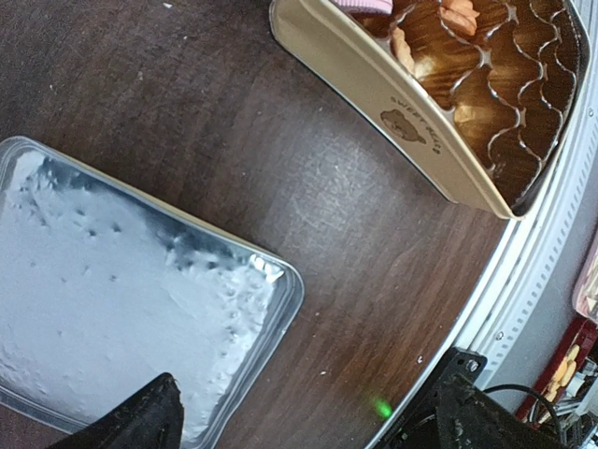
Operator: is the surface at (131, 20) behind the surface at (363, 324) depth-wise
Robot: No
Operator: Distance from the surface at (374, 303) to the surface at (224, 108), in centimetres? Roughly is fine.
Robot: 15 centimeters
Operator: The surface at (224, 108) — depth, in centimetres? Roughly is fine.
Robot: 14 centimeters
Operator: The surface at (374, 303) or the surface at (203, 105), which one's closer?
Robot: The surface at (203, 105)
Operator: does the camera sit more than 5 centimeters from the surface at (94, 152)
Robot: Yes
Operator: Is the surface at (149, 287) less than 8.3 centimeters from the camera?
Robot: No
